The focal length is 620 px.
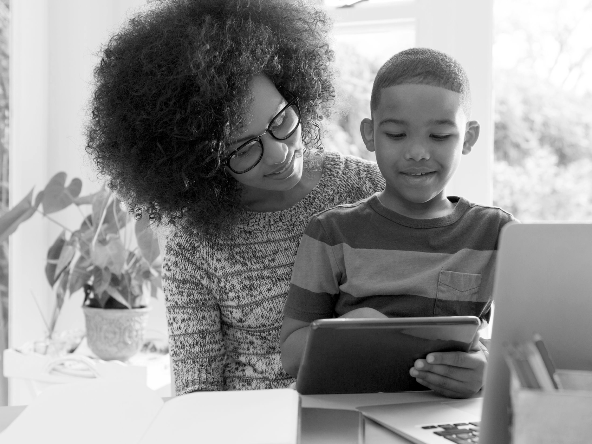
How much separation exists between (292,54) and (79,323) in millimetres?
1522

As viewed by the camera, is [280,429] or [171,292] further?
[171,292]

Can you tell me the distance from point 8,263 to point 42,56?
76 cm

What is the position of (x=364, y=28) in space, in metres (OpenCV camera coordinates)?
(0.24, -0.67, 2.13)

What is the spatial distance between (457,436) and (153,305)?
5.77 ft

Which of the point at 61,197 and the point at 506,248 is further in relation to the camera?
the point at 61,197

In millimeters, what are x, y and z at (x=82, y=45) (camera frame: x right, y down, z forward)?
(-771, -638, 2236)

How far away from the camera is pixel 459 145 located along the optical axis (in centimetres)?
102

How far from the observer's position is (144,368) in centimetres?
186

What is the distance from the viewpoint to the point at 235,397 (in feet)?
2.28

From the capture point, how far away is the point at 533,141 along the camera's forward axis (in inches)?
128

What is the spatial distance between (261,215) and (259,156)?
8.4 inches

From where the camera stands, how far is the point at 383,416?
2.25 ft

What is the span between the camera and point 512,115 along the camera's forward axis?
128 inches

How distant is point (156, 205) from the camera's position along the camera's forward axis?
1225 millimetres

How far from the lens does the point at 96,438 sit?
63 centimetres

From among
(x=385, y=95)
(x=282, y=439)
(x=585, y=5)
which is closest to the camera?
(x=282, y=439)

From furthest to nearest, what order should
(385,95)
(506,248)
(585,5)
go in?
(585,5) > (385,95) > (506,248)

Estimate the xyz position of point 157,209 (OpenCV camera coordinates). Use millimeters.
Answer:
(-275, -25, 1225)

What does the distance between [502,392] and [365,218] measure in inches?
23.7

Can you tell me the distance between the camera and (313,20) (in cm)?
133

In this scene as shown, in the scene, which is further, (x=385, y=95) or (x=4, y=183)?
(x=4, y=183)

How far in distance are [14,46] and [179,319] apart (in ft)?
4.75
